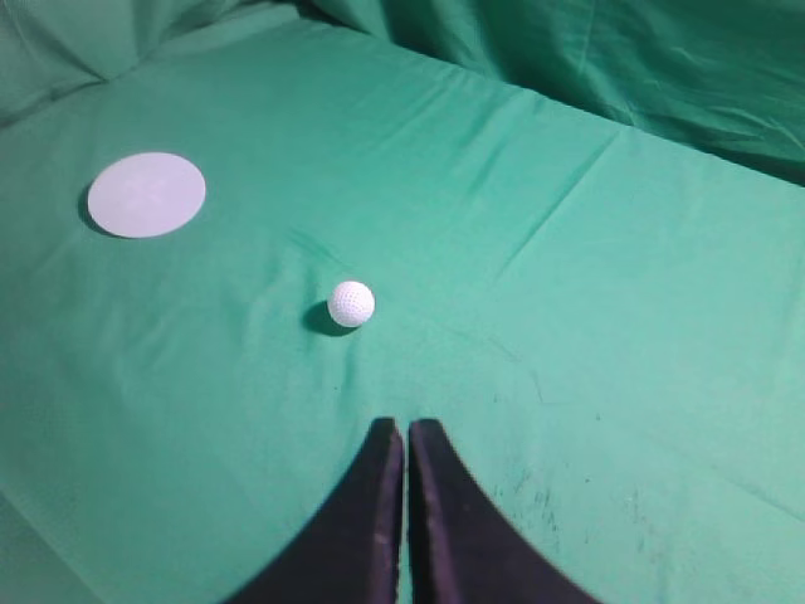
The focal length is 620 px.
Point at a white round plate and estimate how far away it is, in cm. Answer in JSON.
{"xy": [146, 195], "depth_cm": 66.0}
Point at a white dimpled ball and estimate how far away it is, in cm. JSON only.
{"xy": [350, 305], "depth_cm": 51.6}
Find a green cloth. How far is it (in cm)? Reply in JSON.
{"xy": [585, 279], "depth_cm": 56.7}
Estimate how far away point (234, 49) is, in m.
0.874
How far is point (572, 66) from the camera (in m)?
0.744
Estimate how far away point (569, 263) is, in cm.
58.2
